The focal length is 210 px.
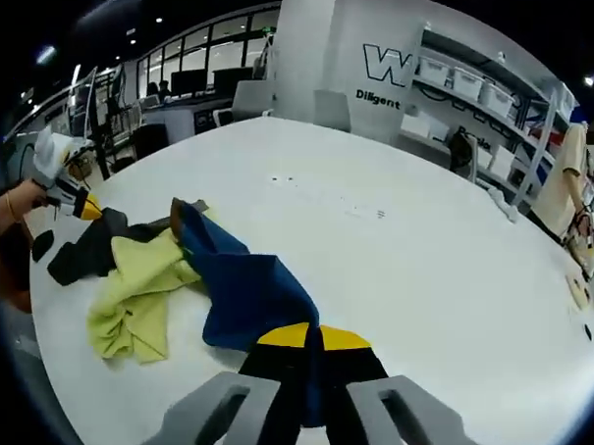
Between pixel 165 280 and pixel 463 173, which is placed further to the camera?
pixel 463 173

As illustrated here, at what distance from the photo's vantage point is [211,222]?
21.9 centimetres

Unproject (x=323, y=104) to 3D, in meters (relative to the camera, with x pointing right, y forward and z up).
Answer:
(0.227, 1.668, 1.091)

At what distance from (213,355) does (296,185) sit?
0.339 meters

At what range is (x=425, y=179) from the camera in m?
0.556

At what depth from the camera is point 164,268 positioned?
0.611 ft

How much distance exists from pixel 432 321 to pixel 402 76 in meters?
2.536

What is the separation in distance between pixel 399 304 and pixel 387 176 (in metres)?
0.392

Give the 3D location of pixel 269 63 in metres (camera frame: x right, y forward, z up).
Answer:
(-0.350, 1.862, 1.855)

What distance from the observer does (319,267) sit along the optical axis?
0.853ft

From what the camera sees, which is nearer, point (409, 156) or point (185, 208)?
point (185, 208)

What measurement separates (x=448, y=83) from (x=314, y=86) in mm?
1425

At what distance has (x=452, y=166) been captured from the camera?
1.439 meters

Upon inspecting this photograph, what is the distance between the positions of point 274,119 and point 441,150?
1517 millimetres

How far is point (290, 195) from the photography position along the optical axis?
0.386m

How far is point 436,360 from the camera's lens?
15.6cm

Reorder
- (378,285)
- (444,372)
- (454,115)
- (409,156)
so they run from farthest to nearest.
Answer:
(454,115), (409,156), (378,285), (444,372)

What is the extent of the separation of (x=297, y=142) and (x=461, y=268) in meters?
0.588

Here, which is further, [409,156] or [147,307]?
[409,156]

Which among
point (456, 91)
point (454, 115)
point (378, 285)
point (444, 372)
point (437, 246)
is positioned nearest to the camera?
point (444, 372)

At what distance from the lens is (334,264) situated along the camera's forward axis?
0.871 ft

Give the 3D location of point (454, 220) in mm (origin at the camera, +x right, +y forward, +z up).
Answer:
(375, 392, 10)

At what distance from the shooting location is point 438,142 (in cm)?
151.6
